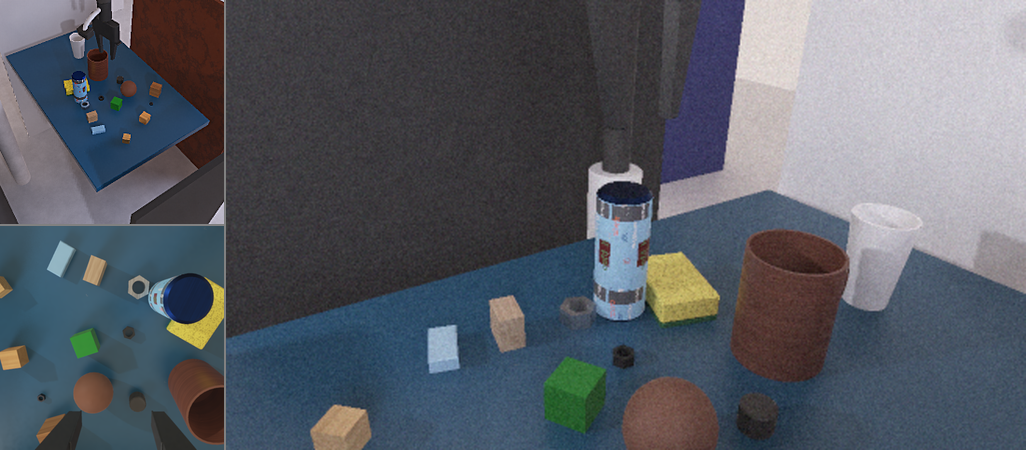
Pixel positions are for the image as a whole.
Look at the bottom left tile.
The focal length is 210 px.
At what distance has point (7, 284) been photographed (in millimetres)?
343

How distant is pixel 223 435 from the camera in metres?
0.28

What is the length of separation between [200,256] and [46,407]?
0.38m

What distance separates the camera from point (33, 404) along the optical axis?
1.292 feet

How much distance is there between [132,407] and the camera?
36.1 cm

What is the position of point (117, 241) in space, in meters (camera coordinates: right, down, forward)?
(0.009, -0.153, 0.326)

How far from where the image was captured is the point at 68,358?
371 mm

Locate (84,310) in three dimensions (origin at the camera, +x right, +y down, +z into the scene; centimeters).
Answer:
(-4.7, -4.6, 35.2)

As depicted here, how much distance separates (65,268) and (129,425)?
306 millimetres

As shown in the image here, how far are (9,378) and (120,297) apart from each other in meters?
0.25

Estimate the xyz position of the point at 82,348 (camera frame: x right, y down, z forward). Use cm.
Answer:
(-4.7, 1.8, 32.9)

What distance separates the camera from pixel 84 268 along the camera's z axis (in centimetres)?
33.7

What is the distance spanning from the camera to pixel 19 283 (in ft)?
1.14

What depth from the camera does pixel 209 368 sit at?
1.043ft

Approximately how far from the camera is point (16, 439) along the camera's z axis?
412mm

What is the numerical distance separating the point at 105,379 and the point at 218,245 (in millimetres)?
279
